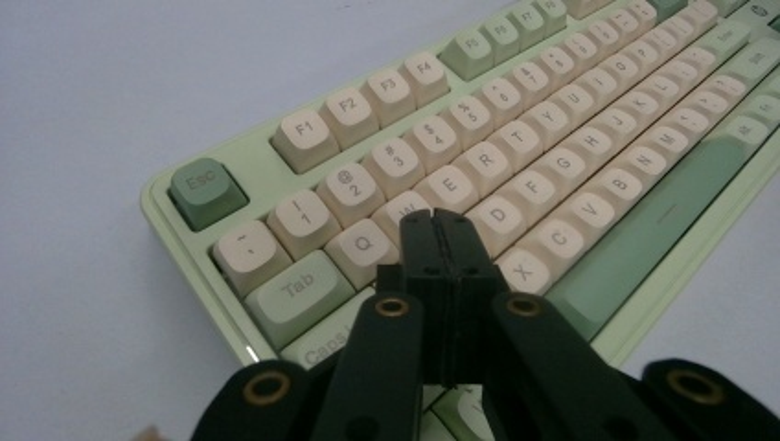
[request] I'm curious how wide the green Esc key at pixel [206, 188] is. Roughly is fine. Don't use digits.
[reply] two centimetres
[request] the green Tab key at pixel [297, 285] how wide
Roughly is fine. Don't use digits.
[reply] two centimetres
[request] Whats the length of the green Tab key at pixel [297, 285]
Roughly is fine. Don't use digits.
[reply] three centimetres
[request] Depth to the green Tab key at pixel [297, 285], please. Roughly is fine. Don't use digits.
[reply] eleven centimetres
